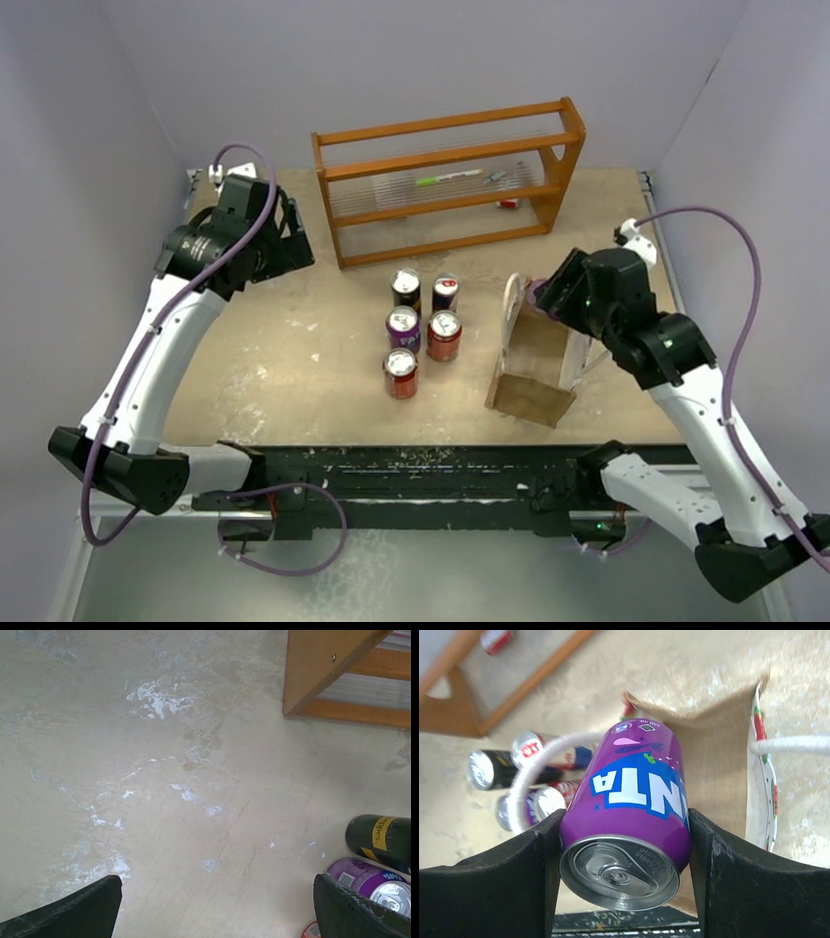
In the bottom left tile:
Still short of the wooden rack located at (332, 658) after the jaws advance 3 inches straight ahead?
Yep.
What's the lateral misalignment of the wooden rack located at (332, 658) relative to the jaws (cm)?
Right by 8.7 centimeters.
